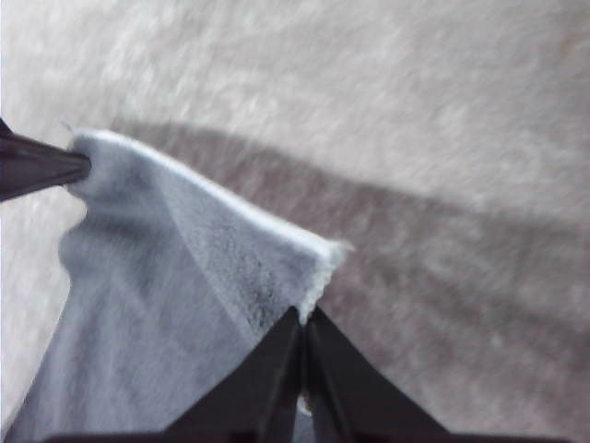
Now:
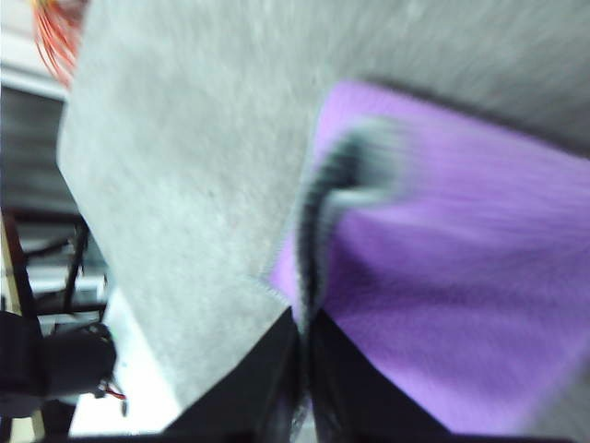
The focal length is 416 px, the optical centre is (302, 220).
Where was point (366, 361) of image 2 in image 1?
on the gripper
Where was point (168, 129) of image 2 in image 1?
out of view
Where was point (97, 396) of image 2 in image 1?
out of view
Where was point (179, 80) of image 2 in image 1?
out of view
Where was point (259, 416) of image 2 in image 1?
on the gripper
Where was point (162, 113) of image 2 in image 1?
out of view
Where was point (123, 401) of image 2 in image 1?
out of view
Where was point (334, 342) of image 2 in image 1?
on the gripper
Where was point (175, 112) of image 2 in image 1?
out of view
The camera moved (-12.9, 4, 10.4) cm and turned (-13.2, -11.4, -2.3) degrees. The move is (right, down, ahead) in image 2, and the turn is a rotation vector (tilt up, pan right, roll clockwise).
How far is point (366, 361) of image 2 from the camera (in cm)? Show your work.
Match in image 1: it moves with the camera, so can't triangulate
Depth by eye ≈ 9.1 cm
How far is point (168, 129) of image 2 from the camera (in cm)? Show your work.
Match in image 1: out of view, so can't triangulate
Depth by eye ≈ 37.8 cm
